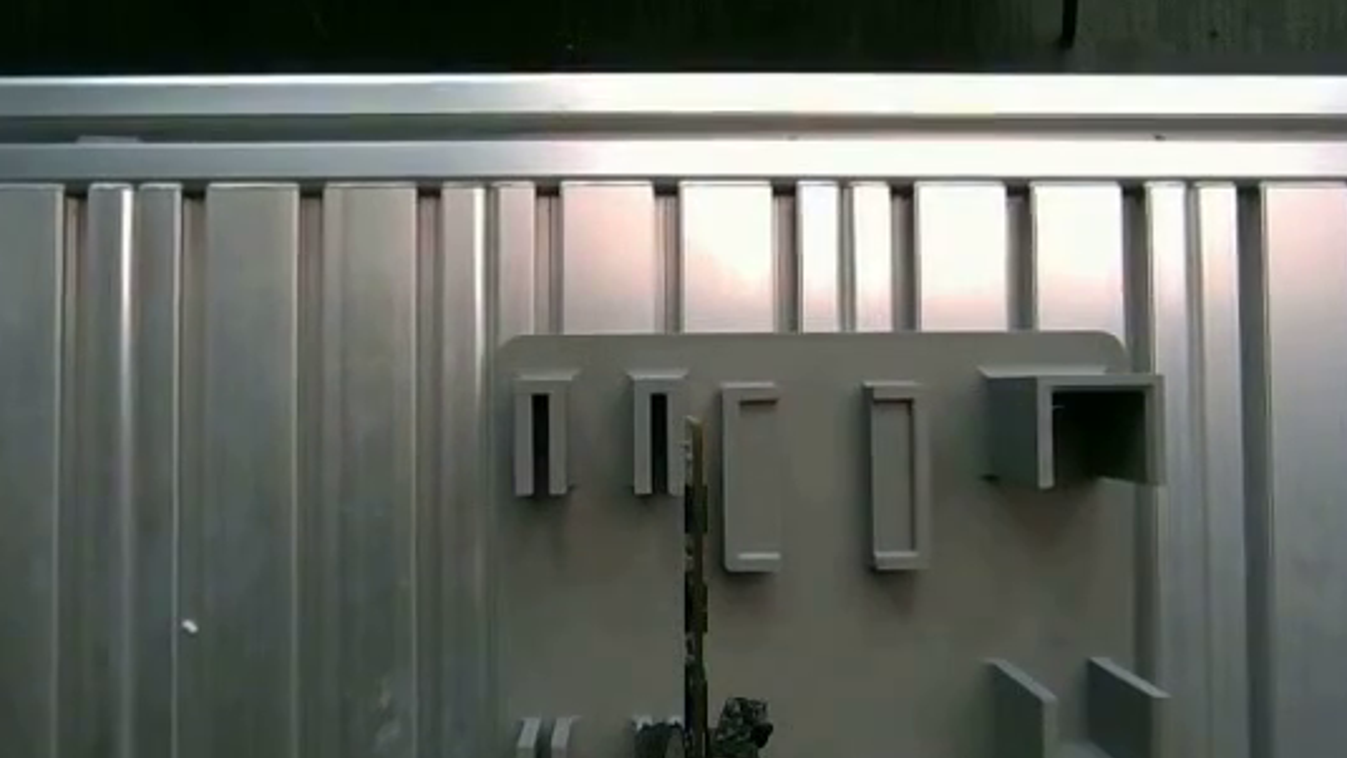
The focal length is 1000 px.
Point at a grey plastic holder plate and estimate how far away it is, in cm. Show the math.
Pixel: (879, 572)
Edge pixels: (501, 609), (1133, 613)
Size in pixels = √((1133 - 501)² + (613 - 609)²) = 632 px
Physical size ≈ 20.7 cm
Depth = focal length × physical size / size in pixels = 1000 × 20.7 / 632 = 32.8 cm
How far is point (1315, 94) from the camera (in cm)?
33.7
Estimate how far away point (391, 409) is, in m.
0.330
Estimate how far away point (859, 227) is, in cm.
33.5
